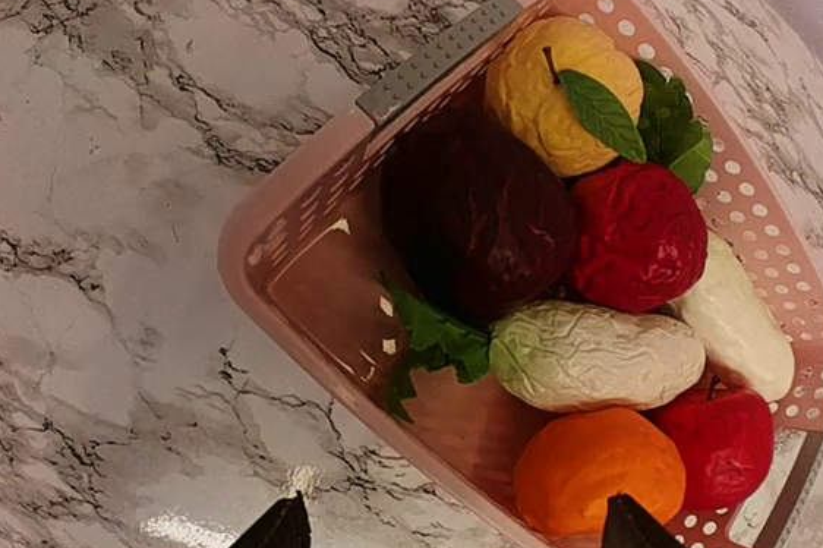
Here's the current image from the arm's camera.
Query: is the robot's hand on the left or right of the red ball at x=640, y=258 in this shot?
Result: Left
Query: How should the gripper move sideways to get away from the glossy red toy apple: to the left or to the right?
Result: Left
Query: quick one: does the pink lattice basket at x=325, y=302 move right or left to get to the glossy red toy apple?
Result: Right
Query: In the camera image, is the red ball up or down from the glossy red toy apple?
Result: Up
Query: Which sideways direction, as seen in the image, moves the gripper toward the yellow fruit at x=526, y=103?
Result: Right
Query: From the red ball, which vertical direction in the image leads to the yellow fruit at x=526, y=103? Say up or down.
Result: Up
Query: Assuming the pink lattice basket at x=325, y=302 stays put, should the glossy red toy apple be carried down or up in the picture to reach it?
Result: Up
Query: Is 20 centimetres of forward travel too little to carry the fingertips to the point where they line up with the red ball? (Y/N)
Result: N
